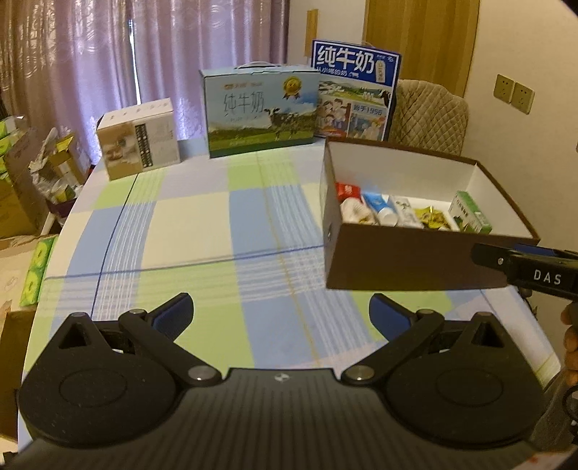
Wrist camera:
[request] What's the distance from my viewpoint to the spot at pixel (118, 220)? Give it in m. Tell me briefly.
[reply] It's roughly 0.439 meters from the lens.
[request] What's the depth to the spot at pixel (94, 118)? Give it in m. Tell me briefly.
[reply] It's roughly 1.195 meters from the lens.
[request] Which has the larger depth value, the spot at pixel (232, 167) or the spot at pixel (432, 225)? Tell me briefly.
[reply] Looks like the spot at pixel (232, 167).
[request] In terms of distance from the camera, by what margin does the spot at pixel (189, 154) exceed the spot at pixel (111, 231)? Give it in m. Tell me briefly.
[reply] Depth difference is 0.210 meters.
